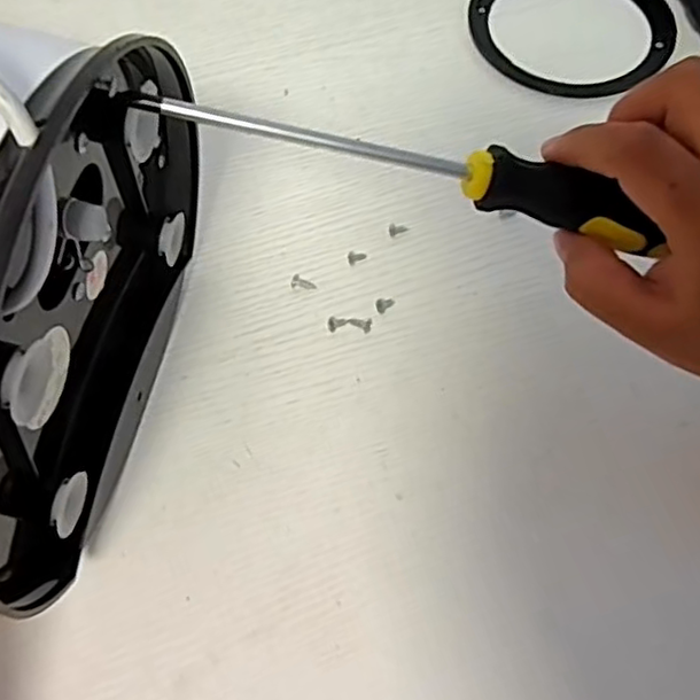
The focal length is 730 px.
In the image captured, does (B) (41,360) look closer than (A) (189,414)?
Yes

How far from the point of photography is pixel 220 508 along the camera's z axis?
1.102 ft

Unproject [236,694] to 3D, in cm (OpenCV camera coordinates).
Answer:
(-4.7, 14.3, 30.3)

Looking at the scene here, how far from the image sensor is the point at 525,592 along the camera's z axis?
323mm

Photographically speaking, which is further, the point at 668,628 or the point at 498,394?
the point at 498,394

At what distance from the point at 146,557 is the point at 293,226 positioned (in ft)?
0.63

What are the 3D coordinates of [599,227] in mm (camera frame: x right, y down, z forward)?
(89, -44, 260)

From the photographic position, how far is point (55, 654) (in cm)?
30.7

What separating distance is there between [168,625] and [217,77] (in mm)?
335

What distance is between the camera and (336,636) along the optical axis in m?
0.31

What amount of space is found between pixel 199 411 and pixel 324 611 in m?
0.11

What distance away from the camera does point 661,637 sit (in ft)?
1.03

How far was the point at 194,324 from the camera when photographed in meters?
0.38

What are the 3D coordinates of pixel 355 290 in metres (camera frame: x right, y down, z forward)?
(0.003, -0.032, 0.391)

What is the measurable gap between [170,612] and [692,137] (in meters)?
0.27

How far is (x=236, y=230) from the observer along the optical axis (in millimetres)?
410

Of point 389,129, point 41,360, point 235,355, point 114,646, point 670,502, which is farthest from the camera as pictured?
point 389,129

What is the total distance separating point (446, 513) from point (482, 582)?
0.110 feet

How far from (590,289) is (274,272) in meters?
0.19

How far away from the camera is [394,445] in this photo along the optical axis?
351mm

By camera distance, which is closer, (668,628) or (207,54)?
(668,628)

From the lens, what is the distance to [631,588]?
326mm

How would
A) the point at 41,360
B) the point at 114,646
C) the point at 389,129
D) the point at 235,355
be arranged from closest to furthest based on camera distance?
the point at 41,360, the point at 114,646, the point at 235,355, the point at 389,129
